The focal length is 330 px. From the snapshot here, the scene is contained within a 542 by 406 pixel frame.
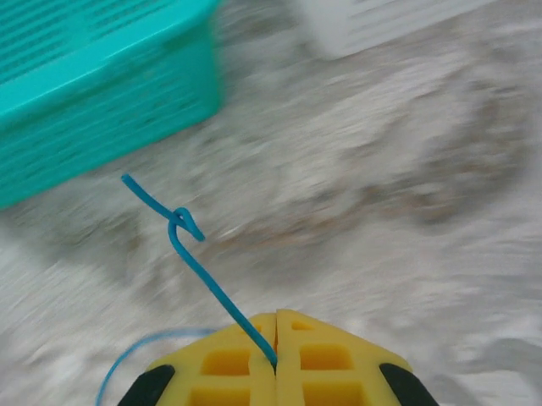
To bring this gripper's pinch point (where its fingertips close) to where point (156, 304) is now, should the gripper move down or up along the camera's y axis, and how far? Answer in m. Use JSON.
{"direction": "down", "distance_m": 0.025}

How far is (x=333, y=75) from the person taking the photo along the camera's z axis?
22.6cm

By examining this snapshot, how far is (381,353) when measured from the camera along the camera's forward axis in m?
0.067

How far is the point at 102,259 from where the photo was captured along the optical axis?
0.214 metres

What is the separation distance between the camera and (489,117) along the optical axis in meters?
0.196

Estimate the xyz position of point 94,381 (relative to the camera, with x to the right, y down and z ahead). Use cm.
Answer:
(-10.3, 10.3, 18.9)

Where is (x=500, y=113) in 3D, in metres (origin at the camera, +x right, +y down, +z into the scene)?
(0.137, -0.054, 0.196)

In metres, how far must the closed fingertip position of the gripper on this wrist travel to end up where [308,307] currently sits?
0.092

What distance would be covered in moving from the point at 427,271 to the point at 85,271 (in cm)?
20.7

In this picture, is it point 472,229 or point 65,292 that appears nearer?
point 472,229

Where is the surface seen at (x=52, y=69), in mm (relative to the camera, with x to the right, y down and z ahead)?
(-85, -52, 126)

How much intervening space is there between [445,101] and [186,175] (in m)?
0.173

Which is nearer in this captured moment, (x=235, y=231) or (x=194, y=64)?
(x=194, y=64)

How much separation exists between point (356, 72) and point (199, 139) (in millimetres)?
117

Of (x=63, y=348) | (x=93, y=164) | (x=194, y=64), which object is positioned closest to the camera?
(x=194, y=64)

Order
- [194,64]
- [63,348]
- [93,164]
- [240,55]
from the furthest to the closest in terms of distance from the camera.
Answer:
[240,55], [93,164], [63,348], [194,64]

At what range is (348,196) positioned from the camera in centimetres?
19.7

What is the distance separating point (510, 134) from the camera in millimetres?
191

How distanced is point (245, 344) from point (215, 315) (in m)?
0.124

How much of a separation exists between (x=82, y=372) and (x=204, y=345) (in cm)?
16.9

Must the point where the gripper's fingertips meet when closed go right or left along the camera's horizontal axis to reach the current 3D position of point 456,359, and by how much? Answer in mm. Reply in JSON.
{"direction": "right", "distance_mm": 89}

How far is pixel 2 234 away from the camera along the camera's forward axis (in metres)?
0.235

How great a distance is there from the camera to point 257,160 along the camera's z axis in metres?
0.216

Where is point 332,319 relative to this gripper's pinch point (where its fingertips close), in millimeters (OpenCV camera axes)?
(31, 27, 83)

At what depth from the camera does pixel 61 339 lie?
0.660ft

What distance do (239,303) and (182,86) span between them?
124mm
